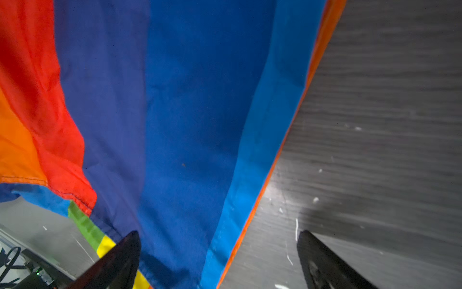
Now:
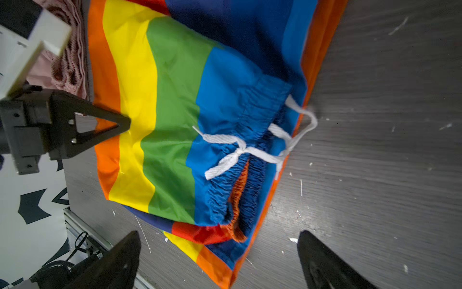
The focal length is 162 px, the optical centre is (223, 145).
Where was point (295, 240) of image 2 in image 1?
[280, 288]
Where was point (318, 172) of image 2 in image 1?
[322, 212]
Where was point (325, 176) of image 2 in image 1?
[333, 219]
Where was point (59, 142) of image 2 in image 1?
out of view
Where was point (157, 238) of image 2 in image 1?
hidden
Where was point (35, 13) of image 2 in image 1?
moved
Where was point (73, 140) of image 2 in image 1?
out of view
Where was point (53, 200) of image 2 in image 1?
out of view
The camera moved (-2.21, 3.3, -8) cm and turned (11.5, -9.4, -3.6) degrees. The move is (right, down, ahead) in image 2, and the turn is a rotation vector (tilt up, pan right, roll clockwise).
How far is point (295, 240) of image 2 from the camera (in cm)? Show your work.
Match in image 1: (280, 288)
Lens distortion: small, but non-square pixels can throw off triangulation
Estimated depth ≈ 17.3 cm
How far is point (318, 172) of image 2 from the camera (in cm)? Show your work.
Match in image 1: (322, 212)
Lens distortion: small
Corrected for the turn = (322, 212) rotated by (-11.5, 9.4, 3.6) degrees = (373, 276)
Parallax in y = 276 - 172 = 104 px
Pixels from centre = 276 - 145 = 131 px
Depth = (focal length × move down - pixels from centre × move ahead) / parallax = (162 × 3.3 - 131 × (-8)) / 104 = (534.6 - (-1048)) / 104 = 1582.6 / 104 = 15.2 cm
